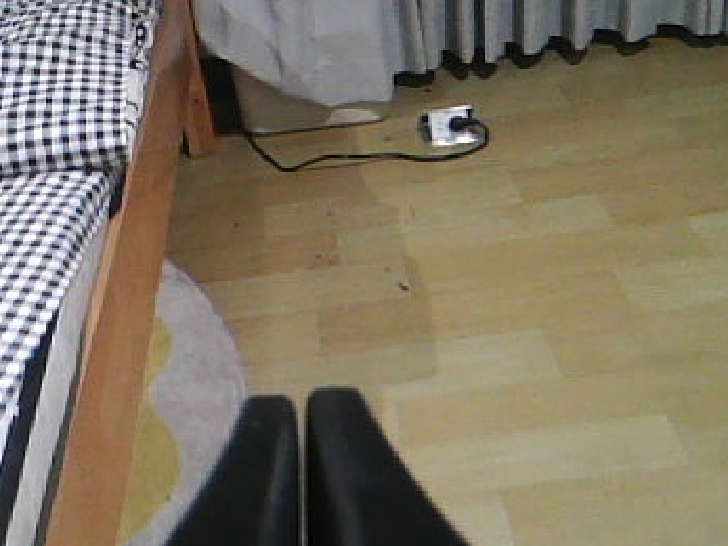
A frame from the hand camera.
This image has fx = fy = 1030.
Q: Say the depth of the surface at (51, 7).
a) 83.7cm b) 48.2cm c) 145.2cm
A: c
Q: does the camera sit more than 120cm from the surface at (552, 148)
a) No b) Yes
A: b
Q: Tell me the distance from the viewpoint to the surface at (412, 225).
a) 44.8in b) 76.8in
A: b
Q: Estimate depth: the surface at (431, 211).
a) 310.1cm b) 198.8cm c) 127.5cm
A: b
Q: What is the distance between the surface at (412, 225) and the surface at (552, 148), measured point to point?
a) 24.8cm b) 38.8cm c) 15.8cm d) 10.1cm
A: b
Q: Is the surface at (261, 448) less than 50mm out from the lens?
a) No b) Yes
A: a
